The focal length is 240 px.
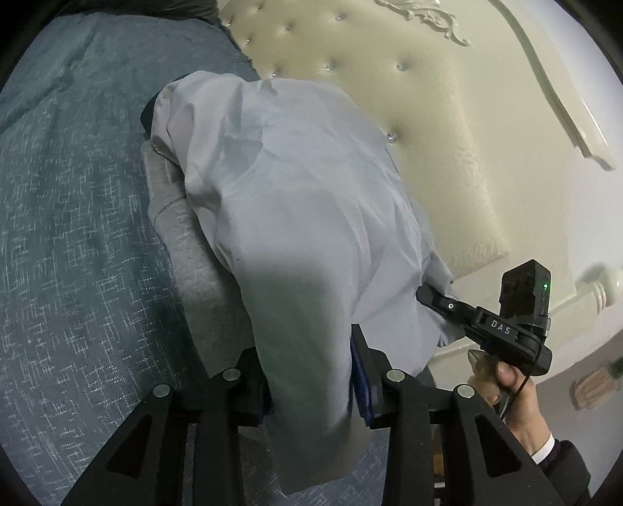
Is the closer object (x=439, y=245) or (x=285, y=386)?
(x=285, y=386)

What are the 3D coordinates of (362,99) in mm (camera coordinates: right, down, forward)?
(76, -245, 293)

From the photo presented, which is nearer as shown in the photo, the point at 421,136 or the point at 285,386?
the point at 285,386

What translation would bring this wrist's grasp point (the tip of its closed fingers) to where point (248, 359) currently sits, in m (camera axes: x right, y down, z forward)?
(-0.025, 0.004, -0.040)

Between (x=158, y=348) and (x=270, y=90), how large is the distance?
0.199 m

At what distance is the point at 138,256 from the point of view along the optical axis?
136mm

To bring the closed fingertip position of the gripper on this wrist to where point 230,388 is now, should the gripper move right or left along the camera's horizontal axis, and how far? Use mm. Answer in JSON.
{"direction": "left", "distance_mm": 27}

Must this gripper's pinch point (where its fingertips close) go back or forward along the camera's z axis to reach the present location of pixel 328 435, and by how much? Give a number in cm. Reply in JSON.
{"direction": "back", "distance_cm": 4.8}

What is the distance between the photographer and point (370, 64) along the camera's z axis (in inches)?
10.28

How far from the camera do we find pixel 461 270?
0.339 m

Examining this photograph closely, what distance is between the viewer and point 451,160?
10.83 inches

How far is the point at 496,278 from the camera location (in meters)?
0.311

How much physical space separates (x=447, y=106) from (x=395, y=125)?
8.7cm

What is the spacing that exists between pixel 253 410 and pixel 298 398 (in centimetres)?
2.5

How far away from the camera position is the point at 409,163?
306 mm

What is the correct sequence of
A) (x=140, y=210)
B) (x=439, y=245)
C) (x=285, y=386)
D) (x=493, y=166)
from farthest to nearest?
(x=439, y=245) > (x=493, y=166) > (x=140, y=210) > (x=285, y=386)

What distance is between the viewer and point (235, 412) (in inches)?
2.47

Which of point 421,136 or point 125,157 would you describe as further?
point 421,136

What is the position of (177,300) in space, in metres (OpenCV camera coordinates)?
(-0.091, 0.025, 0.145)

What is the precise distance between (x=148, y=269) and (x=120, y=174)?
94 mm

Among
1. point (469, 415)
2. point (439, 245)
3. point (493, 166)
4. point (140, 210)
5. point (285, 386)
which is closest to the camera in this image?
point (469, 415)

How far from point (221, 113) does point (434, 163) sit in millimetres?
286

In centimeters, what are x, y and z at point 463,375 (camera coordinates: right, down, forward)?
(35.6, 26.2, 44.0)

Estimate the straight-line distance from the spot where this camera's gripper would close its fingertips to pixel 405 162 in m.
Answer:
0.287

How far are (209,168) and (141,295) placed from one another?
0.302ft

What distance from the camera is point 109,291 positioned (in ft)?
0.368

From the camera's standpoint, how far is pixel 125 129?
0.159 meters
